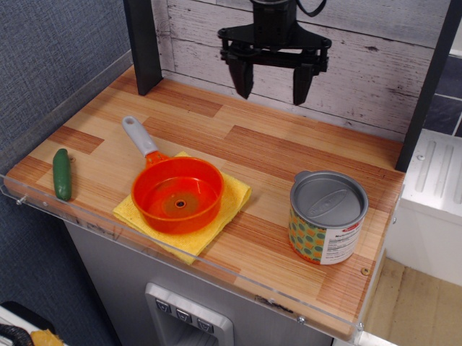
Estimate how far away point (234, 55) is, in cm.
40.2
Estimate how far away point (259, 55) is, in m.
0.40
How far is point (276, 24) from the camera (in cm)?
36.4
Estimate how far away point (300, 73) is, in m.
0.39
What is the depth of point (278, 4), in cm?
34.2
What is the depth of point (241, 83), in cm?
42.4
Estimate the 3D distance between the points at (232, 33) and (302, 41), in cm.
6.5
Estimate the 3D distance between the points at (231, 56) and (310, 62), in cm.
7.2
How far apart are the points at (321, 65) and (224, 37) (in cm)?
9.1
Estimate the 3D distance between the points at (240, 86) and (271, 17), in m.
0.08
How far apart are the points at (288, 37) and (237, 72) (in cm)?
5.7
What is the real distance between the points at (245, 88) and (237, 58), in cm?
3.8
